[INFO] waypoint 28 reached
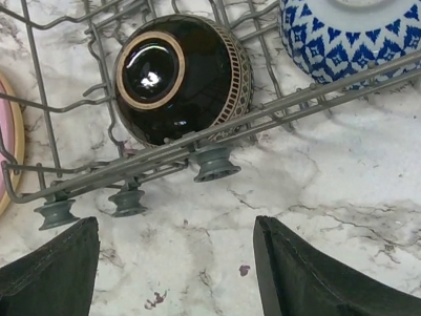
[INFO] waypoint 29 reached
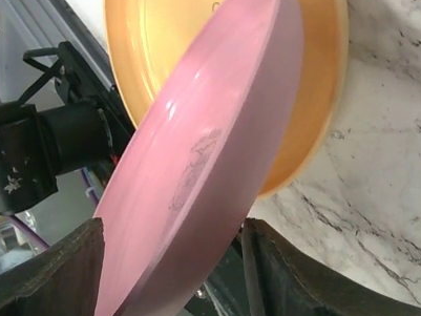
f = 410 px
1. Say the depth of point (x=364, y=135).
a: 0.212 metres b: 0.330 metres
a
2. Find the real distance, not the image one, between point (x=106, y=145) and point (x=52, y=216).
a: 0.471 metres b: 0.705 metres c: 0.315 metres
c
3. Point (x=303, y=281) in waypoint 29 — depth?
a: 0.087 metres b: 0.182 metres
a
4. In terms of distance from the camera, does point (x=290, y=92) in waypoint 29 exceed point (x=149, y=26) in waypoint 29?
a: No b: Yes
a
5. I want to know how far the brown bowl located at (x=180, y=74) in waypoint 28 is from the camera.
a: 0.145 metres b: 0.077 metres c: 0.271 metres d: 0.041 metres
c
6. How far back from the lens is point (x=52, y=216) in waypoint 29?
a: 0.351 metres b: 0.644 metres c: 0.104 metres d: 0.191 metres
b
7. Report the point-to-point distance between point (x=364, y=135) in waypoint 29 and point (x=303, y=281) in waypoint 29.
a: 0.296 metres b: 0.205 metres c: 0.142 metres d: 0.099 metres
c
